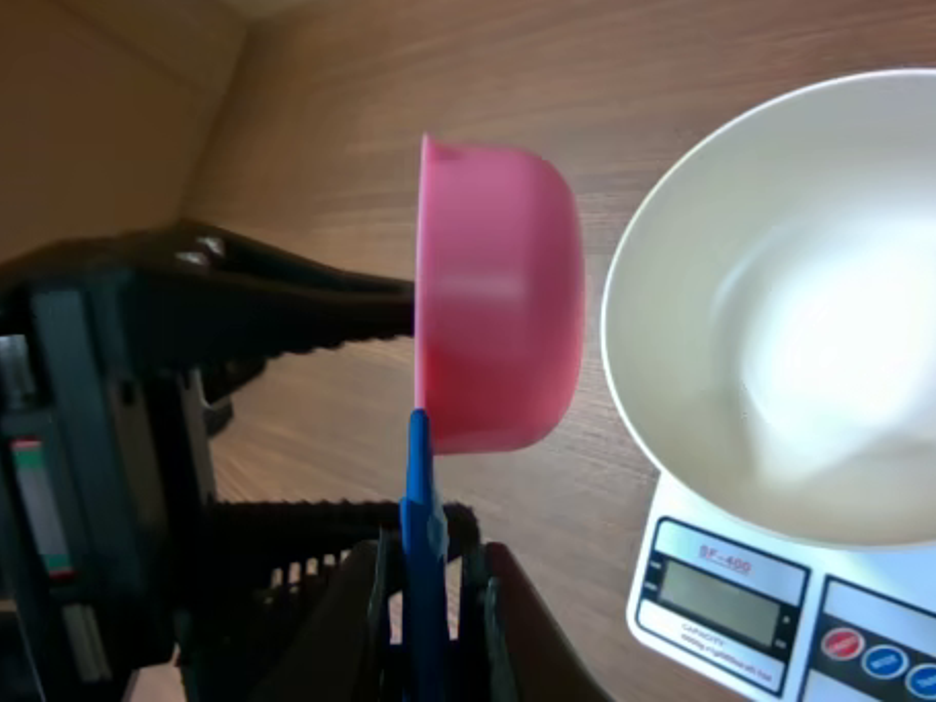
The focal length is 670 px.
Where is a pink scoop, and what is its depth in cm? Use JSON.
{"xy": [499, 257], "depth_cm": 12.2}
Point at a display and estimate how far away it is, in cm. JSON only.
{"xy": [746, 612], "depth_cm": 28.8}
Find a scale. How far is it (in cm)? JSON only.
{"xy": [809, 622], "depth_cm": 27.1}
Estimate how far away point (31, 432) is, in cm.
12.2
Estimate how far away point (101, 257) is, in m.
0.12
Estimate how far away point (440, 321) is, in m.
0.12
